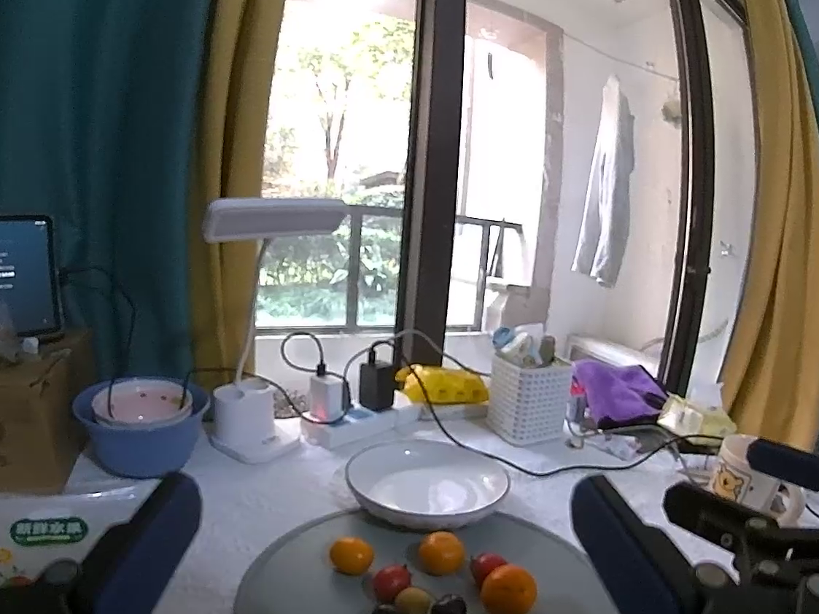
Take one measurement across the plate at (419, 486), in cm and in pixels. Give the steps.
Real size ≈ 17.4 cm
Opposite edges: (348, 484), (509, 484)
Size in pixels = 509 - 348 = 161 px
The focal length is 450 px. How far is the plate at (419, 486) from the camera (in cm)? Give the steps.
Depth = focal length × real size / size in pixels = 450 × 17.4 / 161 = 48.6 cm
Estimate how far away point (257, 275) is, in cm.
48.5
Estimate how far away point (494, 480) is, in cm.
47.5
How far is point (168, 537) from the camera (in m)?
0.088
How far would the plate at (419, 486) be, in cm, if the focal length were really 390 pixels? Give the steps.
Depth = focal length × real size / size in pixels = 390 × 17.4 / 161 = 42.1 cm
